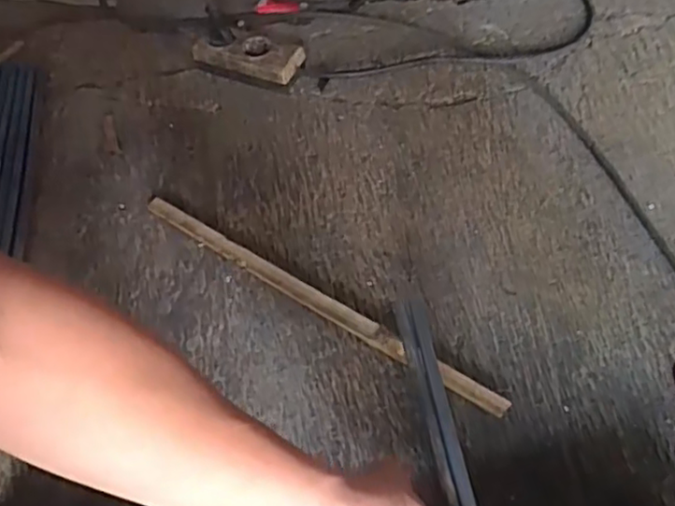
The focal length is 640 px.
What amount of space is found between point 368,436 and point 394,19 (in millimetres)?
605

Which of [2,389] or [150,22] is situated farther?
[150,22]

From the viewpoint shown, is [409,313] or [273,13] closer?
[409,313]

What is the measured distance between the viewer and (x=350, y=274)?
674 mm

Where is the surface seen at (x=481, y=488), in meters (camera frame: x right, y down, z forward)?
(0.126, 0.205, 0.552)

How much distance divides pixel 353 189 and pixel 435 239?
0.116 metres

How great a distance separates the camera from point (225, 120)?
0.823 m

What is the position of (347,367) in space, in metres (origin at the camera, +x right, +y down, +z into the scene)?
(0.010, 0.109, 0.612)

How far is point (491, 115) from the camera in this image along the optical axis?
801 millimetres

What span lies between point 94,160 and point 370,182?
33.0cm

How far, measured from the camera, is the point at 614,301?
644 millimetres

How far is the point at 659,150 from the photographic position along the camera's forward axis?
0.760m

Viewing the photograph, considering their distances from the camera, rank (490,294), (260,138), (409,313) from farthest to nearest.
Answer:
(260,138), (490,294), (409,313)

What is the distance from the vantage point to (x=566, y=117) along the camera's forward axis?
2.614 feet

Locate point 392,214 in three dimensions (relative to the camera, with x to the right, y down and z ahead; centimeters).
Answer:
(6.1, -4.3, 71.8)

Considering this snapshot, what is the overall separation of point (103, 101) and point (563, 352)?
2.137ft

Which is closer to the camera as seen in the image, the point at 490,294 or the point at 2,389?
the point at 2,389

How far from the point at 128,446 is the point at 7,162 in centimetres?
58.0

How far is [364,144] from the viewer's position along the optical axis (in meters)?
0.781

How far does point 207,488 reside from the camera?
1.124ft

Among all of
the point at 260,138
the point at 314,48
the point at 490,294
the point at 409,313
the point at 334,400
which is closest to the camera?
the point at 409,313

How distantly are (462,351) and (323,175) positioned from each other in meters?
0.268

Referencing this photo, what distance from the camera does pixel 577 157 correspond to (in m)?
0.756
